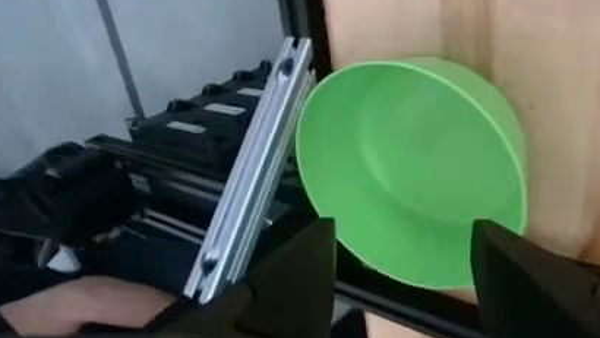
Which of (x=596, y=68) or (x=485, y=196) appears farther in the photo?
(x=485, y=196)

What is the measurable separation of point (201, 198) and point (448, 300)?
0.196 meters

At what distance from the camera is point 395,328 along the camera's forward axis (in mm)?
331

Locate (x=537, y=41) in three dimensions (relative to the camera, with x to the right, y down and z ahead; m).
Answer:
(0.098, -0.053, 0.184)

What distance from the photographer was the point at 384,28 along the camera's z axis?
229mm

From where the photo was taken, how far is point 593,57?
0.173m

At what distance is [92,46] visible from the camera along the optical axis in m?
1.871

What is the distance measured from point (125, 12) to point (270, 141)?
4.917 feet

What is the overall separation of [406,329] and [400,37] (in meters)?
0.203

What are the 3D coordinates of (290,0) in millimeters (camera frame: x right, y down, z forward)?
(-4, -90, 255)

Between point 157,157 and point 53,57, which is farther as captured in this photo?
point 53,57

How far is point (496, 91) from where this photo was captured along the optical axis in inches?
7.86

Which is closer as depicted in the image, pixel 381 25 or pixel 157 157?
pixel 381 25

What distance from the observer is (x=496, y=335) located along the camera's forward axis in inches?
3.47

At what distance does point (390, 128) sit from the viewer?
0.242 m

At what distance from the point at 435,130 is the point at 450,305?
0.111 metres

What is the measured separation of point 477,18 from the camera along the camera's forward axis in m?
0.196
